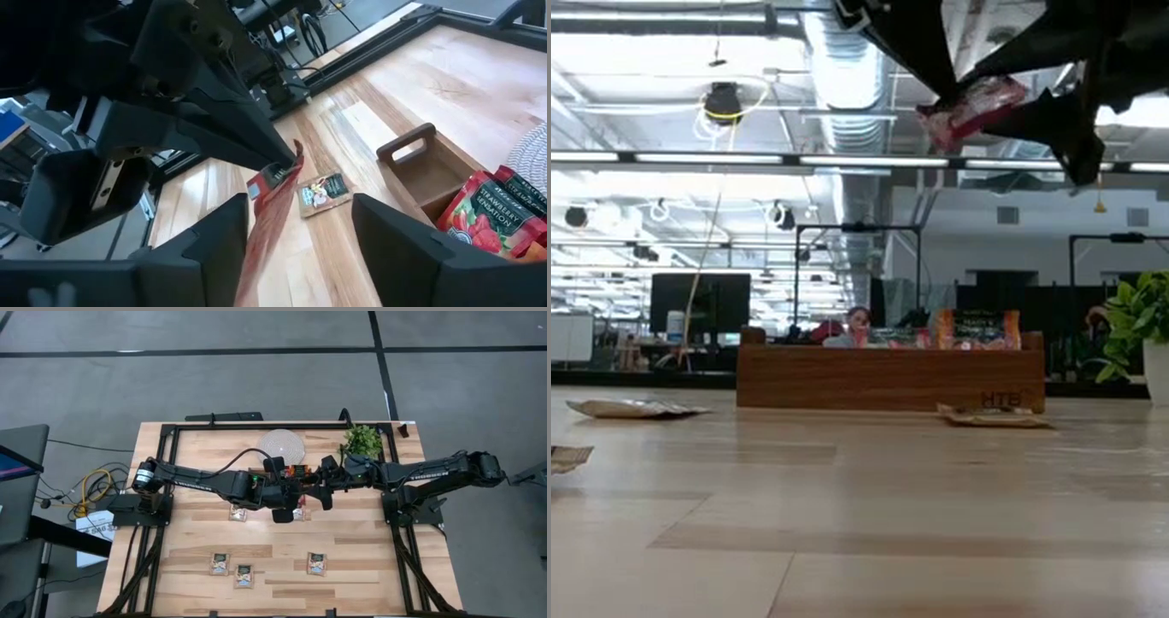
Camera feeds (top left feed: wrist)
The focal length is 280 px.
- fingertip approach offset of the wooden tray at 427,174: 21 cm
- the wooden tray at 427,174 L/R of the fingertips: right
